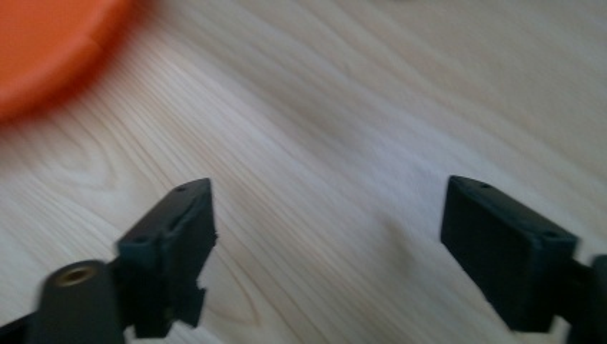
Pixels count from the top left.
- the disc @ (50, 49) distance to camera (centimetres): 13.8
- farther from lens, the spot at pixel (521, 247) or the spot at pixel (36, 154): spot at pixel (36, 154)
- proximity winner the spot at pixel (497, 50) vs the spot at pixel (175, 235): spot at pixel (175, 235)
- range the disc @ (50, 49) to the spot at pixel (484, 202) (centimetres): 17.9
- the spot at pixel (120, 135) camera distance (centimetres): 12.8
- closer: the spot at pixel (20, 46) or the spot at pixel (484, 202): spot at pixel (484, 202)
